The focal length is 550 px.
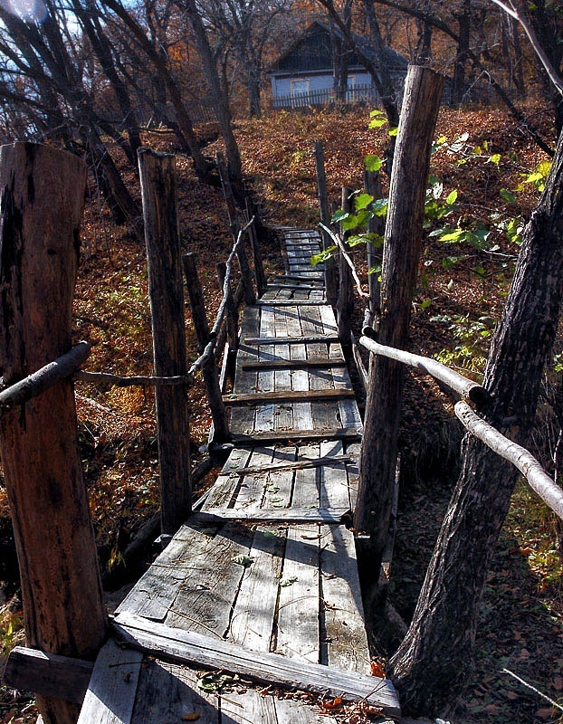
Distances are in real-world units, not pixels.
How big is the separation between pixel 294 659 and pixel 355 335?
594 cm

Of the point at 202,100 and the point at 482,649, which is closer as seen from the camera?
the point at 482,649

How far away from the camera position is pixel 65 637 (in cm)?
218

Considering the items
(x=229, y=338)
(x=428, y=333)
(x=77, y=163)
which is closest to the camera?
(x=77, y=163)

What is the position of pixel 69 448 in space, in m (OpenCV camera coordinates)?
(-0.81, 0.33, 2.09)

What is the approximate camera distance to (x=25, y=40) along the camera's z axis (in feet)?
42.1

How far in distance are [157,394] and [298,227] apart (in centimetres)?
1029

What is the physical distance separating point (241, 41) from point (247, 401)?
20163 mm

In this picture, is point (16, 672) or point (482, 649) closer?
point (16, 672)

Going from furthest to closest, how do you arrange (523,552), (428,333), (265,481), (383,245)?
(428,333) → (523,552) → (265,481) → (383,245)

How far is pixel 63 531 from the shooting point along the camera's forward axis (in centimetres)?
208

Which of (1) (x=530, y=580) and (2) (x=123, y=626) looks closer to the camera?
(2) (x=123, y=626)

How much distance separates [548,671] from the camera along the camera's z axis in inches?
154

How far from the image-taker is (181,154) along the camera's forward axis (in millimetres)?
18844

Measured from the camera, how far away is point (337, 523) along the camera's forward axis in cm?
338

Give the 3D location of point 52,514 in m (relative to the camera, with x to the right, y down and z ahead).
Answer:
(-0.86, 0.57, 2.05)

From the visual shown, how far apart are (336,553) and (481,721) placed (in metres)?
1.76

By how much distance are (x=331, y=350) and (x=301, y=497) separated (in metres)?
2.91

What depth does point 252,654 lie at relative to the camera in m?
2.22

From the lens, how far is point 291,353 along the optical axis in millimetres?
6418

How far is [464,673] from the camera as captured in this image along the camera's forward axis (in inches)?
83.4

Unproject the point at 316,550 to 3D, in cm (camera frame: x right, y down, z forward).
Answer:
(20, 107, 309)

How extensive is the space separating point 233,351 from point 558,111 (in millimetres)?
4191
